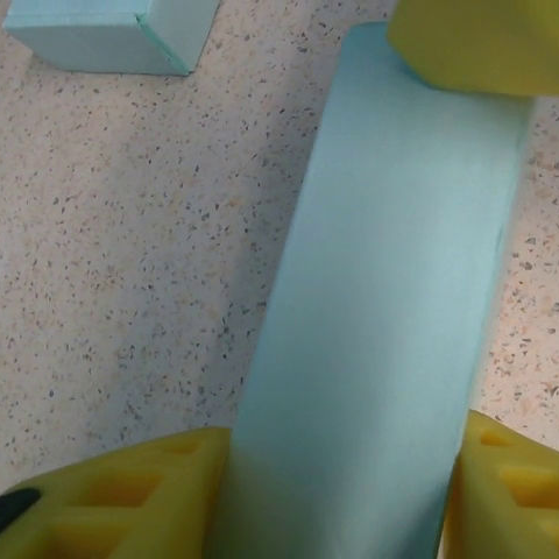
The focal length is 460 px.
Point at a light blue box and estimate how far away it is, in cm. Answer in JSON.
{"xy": [83, 35], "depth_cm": 23.6}
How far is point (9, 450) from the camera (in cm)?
23.2
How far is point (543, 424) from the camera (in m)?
0.157
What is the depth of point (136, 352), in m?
0.220
